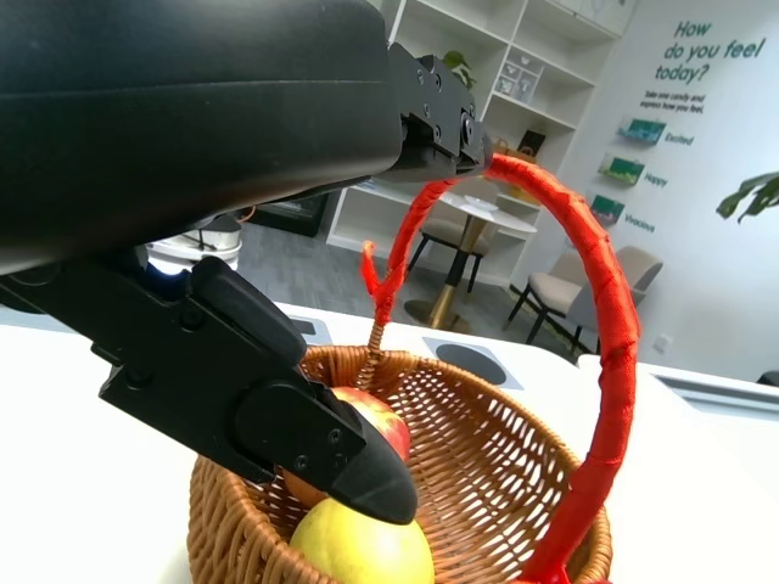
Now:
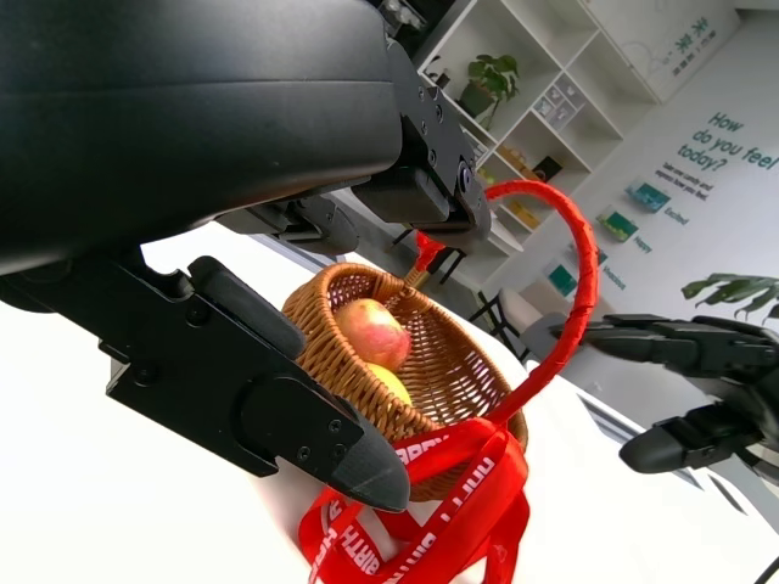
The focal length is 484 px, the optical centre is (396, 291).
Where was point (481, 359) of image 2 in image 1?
[508, 407]
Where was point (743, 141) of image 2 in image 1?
[718, 40]
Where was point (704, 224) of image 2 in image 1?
[710, 136]
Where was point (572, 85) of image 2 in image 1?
[525, 55]
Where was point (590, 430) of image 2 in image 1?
[682, 411]
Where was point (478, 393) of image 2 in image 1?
[522, 452]
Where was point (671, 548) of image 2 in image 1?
out of view
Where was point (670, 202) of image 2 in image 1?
[667, 128]
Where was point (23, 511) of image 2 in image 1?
out of view
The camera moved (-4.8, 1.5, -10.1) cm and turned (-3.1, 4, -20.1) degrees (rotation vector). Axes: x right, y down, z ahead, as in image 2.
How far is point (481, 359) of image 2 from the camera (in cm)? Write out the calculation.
Same point in image 1: (508, 407)
Lens distortion: small
With the camera's turn undone = (508, 407) rotated by (3.1, -4, 20.1) degrees = (432, 404)
Shift in x = 432 - 481 = -49 px
Pixels from centre = 432 - 396 = 36 px
Depth = (focal length * move right - pixels from centre * move ahead) / shift = (484 * (-4.8) - 36 * (-10.1)) / (-49) = (-2323.2 - (-363.6)) / (-49) = -1959.6 / (-49) = 40.0 cm
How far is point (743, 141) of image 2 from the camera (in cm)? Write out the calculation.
Same point in image 1: (718, 40)
Lens distortion: small
With the camera's turn undone = (718, 40) rotated by (3.1, -4, 20.1) degrees = (746, 138)
Shift in x = 746 - 743 = 3 px, too small to triangulate
Depth ~ 294.9 cm
